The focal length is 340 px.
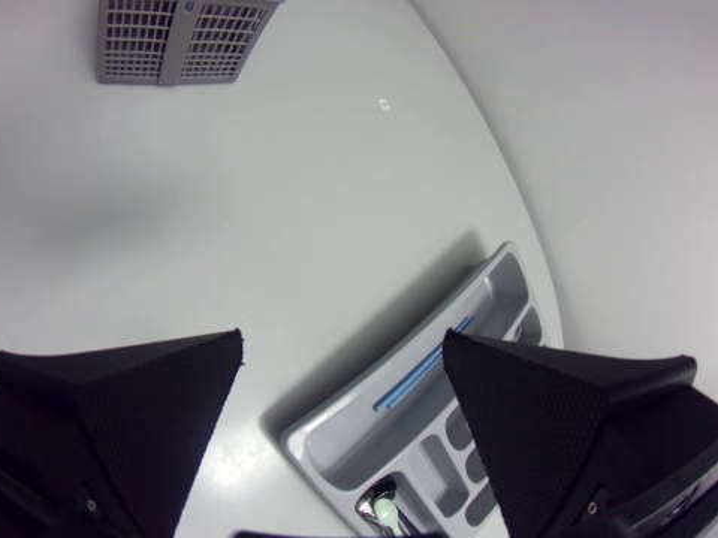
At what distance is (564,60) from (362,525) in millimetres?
698

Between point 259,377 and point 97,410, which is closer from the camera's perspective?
point 97,410

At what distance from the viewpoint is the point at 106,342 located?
19.4cm

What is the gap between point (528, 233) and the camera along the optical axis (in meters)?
0.573

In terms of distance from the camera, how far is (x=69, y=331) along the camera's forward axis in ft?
0.582

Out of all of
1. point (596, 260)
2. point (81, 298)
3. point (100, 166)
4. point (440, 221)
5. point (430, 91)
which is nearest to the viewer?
point (81, 298)

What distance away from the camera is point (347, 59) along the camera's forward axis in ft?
1.286

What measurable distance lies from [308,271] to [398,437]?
0.179 m

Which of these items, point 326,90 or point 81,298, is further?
point 326,90

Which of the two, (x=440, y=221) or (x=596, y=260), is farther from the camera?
(x=596, y=260)

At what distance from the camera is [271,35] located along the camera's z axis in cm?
32.8

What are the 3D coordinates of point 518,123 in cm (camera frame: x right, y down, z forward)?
(29.8, -26.6, 54.0)

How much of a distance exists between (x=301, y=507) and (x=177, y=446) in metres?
0.256

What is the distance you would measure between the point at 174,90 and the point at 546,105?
0.570 meters

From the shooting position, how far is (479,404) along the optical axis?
8.2 cm

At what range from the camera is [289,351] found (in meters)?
0.278

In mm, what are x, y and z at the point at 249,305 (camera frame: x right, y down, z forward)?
(-89, 30, 266)

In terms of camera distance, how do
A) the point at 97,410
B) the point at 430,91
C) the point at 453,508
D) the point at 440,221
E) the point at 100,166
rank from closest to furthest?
the point at 97,410 → the point at 100,166 → the point at 453,508 → the point at 440,221 → the point at 430,91

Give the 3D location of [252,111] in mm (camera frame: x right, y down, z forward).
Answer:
(-105, -155, 298)

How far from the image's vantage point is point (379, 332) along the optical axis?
0.335 m

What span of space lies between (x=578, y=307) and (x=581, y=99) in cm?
40.6

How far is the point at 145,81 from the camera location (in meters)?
0.231

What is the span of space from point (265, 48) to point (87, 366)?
39.1 cm
